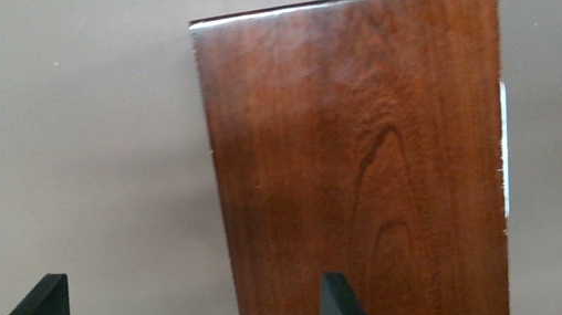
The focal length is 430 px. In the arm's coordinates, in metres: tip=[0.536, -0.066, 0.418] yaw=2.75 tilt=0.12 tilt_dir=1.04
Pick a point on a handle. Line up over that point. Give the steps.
Handle: pixel (503, 147)
Spot straight below the gripper: (216, 147)
Gap right in the image ≈ 0.253 m
Gap up in the image ≈ -0.006 m
Image right, in the arm's axes = (cos(yaw), sin(yaw)) = (cos(2.75), sin(2.75)) = (-0.924, 0.382)
Image up, in the arm's axes = (-sin(yaw), cos(yaw)) = (-0.382, -0.924)
Move = gap right × image right + gap up × image up = 0.253 × (-0.924, 0.382) + (-0.006) × (-0.382, -0.924) = (-0.231, 0.102) m
Target = tip + move = (0.536, -0.066) + (-0.231, 0.102) = (0.305, 0.036) m
Length of the move = √((-0.231)² + 0.102²) = 0.253 m
Lined up already (within 0.02 m)? 0.253 ≥ 0.02, so no
